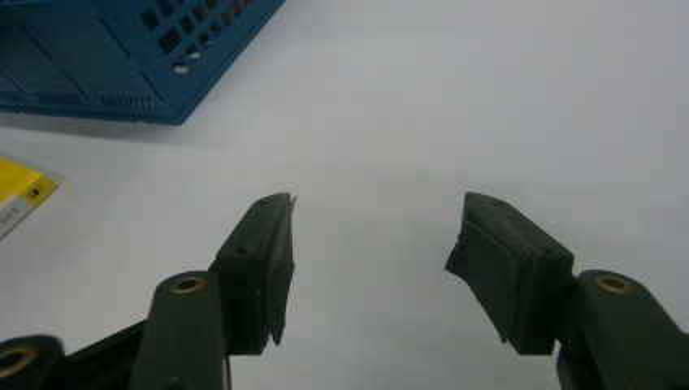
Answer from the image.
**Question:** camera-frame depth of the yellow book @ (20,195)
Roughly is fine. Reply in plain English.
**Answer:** Looks like 24 centimetres.

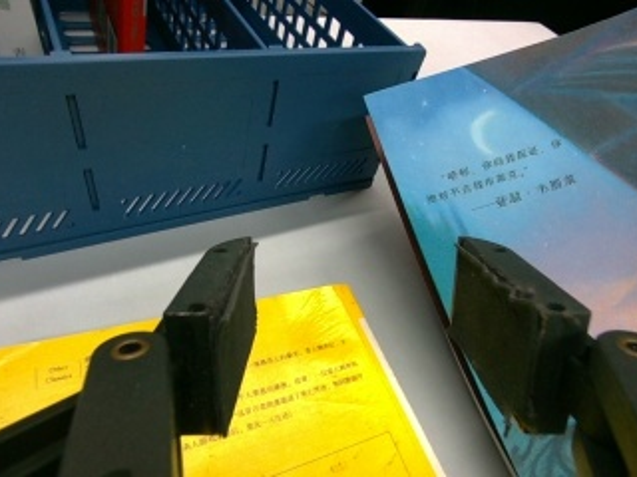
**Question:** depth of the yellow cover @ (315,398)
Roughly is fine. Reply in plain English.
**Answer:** Looks like 17 centimetres.

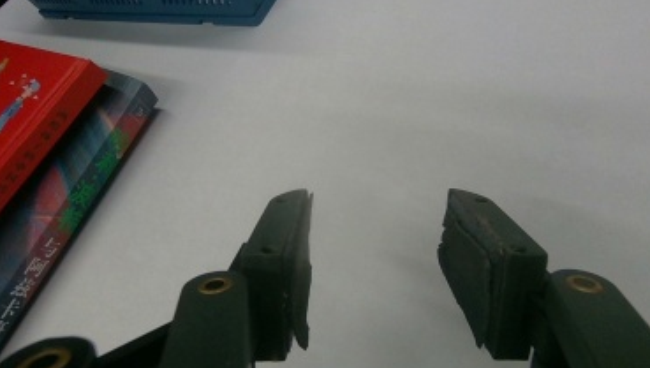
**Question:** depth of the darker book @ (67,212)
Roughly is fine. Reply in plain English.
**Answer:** Looks like 19 centimetres.

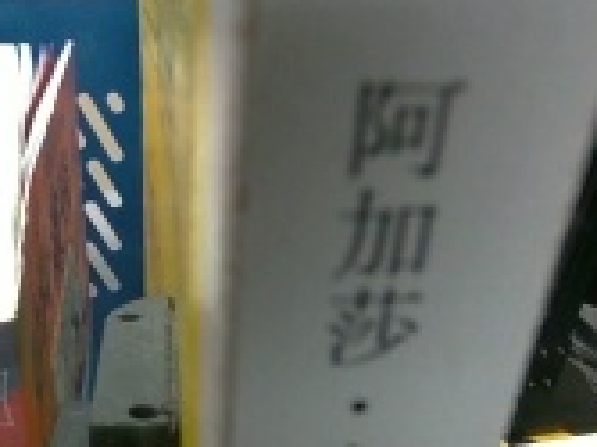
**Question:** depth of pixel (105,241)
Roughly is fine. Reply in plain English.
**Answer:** Looks like 30 centimetres.

